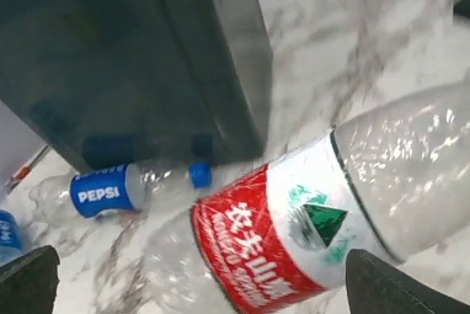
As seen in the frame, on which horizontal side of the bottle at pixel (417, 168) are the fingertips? Left
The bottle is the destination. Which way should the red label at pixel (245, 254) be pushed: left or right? Right
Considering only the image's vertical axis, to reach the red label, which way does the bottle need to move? Down
